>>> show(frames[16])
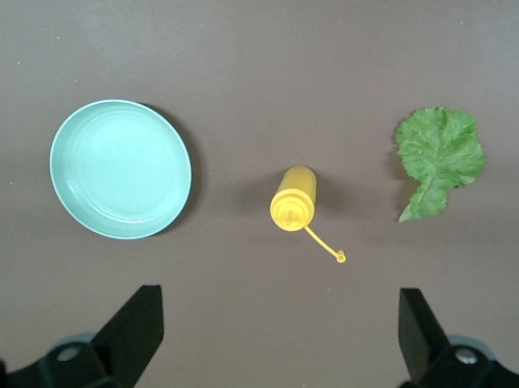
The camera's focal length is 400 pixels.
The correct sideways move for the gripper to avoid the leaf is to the left.
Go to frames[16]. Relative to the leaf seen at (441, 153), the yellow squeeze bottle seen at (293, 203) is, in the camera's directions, 19.6 cm left, 5.2 cm down and 12.4 cm back.
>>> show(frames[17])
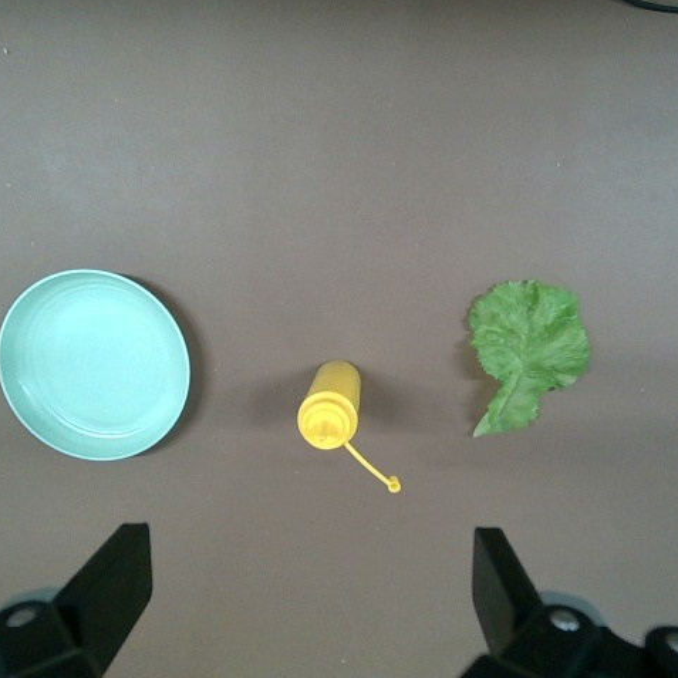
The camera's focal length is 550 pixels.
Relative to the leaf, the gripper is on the left.
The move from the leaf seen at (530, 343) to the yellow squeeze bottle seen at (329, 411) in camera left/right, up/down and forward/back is 19.6 cm left, 5.2 cm down and 12.3 cm back.
